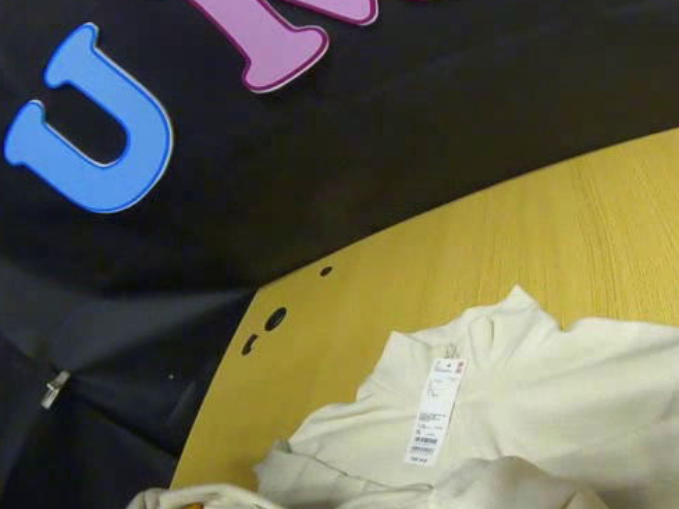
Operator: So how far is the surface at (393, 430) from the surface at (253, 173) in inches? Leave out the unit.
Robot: 16.9
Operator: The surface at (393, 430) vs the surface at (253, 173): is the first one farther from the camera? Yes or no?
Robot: No
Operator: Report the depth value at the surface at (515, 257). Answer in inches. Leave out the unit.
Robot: 19.2
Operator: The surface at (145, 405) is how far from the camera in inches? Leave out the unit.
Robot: 38.0
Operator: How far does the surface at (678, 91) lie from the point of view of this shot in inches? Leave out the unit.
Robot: 17.8
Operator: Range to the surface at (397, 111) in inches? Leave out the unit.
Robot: 21.5
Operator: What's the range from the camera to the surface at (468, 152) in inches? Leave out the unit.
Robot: 23.0
